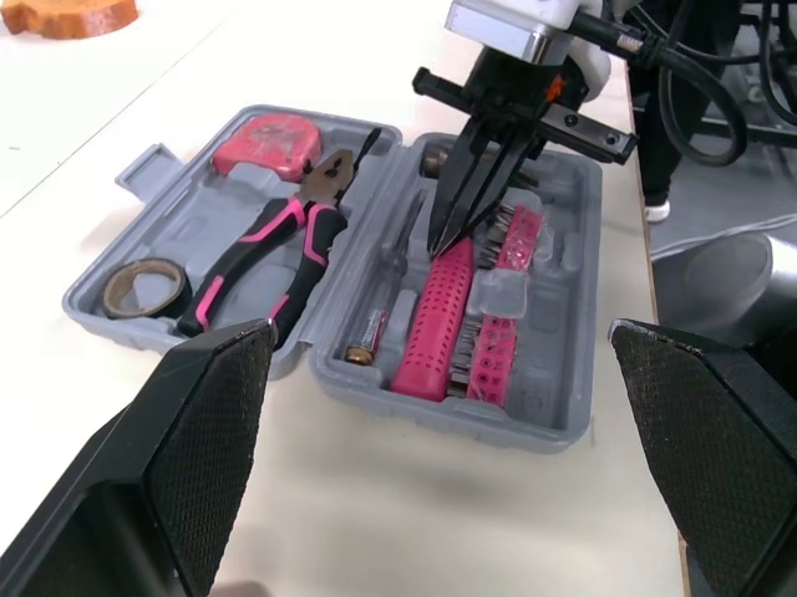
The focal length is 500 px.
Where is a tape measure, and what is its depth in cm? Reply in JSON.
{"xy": [264, 143], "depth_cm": 31.8}
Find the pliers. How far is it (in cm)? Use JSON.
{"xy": [249, 250], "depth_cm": 26.3}
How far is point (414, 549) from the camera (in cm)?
18.4
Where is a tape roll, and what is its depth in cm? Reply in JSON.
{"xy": [137, 286], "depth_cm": 25.3}
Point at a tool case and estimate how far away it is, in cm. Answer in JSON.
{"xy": [160, 236], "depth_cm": 27.7}
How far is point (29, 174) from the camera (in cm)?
32.9
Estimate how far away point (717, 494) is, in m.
0.070
